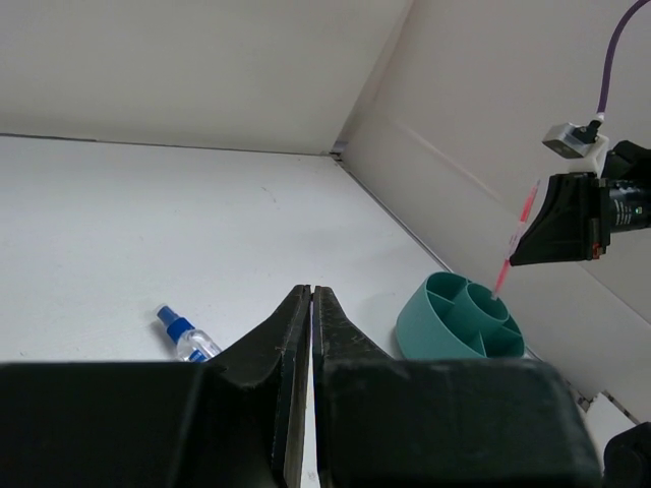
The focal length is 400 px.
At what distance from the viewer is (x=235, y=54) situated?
0.635 metres

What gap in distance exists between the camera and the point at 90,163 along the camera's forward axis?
0.538 meters

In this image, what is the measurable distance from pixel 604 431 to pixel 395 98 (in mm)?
728

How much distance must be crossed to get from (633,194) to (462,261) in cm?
38.8

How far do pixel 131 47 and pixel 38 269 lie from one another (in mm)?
336

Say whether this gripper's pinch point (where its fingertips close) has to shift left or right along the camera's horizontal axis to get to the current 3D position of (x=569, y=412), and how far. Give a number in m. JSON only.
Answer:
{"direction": "right", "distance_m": 0.026}

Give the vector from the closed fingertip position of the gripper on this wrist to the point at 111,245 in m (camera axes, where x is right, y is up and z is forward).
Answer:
(-0.241, 0.021, 0.300)

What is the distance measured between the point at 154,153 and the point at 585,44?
2.328 ft

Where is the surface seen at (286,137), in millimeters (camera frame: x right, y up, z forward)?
(-88, 234, 830)

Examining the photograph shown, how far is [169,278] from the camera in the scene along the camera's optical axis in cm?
45.3

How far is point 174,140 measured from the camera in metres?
0.678

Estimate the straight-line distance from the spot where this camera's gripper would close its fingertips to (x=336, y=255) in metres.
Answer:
0.488

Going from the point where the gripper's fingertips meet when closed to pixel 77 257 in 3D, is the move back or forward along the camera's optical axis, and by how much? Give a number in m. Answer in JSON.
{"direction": "forward", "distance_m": 0.269}

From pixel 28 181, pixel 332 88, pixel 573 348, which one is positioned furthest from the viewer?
pixel 332 88

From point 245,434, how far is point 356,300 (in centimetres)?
52.1

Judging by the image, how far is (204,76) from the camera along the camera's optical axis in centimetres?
63.2

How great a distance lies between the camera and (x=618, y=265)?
64.3cm

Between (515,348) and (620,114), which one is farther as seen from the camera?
(620,114)

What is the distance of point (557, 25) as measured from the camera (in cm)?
65.2

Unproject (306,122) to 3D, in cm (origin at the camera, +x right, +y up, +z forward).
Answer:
(-4.6, 26.7, 83.4)

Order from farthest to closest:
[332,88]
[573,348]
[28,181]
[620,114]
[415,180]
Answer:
[415,180], [332,88], [573,348], [620,114], [28,181]

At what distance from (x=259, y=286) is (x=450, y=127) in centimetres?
53.5

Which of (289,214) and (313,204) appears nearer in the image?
(289,214)

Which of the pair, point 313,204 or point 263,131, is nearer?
point 313,204

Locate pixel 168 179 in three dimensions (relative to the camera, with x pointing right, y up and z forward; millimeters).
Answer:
(-238, 105, 591)

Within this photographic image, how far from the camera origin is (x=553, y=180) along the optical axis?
48.1 centimetres

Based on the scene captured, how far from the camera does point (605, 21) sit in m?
0.606
